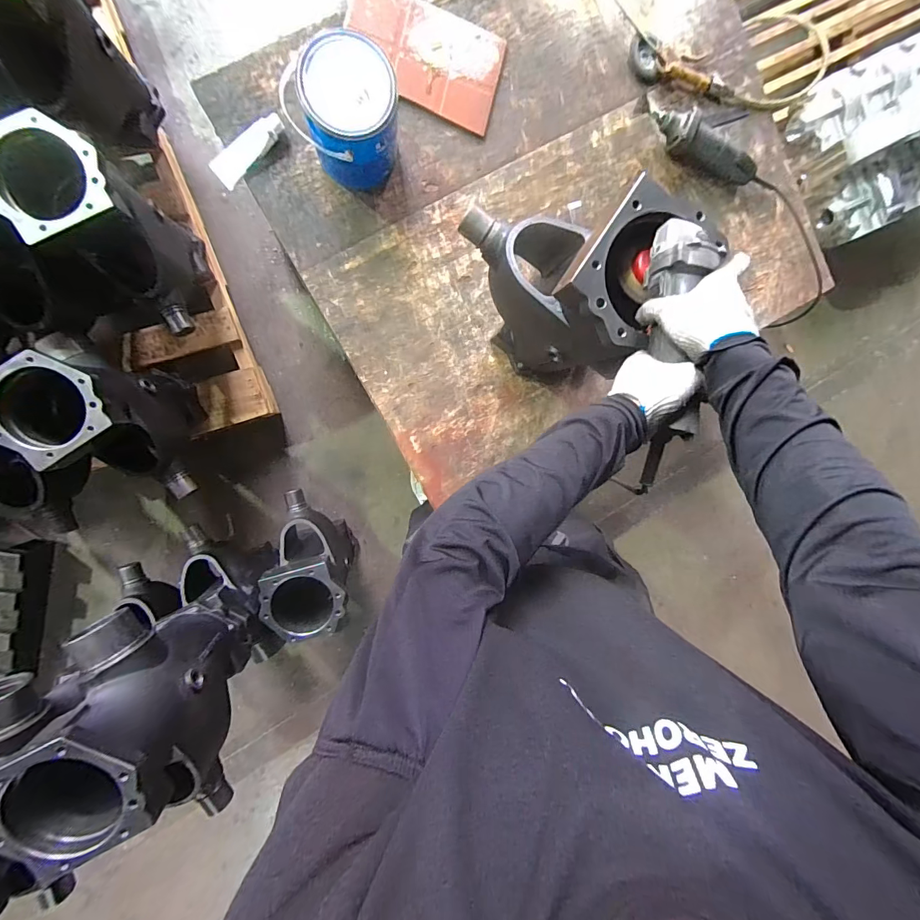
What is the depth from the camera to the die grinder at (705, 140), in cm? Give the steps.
Edge pixels: (647, 94), (746, 185)
Actual size across the view ≈ 28.2 cm
Apparent size = √((746 - 647)² + (185 - 94)²) = 134 px
Focal length ≈ 410 px
Depth = focal length × actual size / apparent size = 410 × 28.2 / 134 = 86.3 cm
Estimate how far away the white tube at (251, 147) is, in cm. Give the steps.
Edge pixels: (280, 117), (218, 179)
Actual size across the view ≈ 15.8 cm
Apparent size = √((280 - 218)² + (179 - 117)²) = 88 px
Depth = focal length × actual size / apparent size = 410 × 15.8 / 88 = 73.6 cm
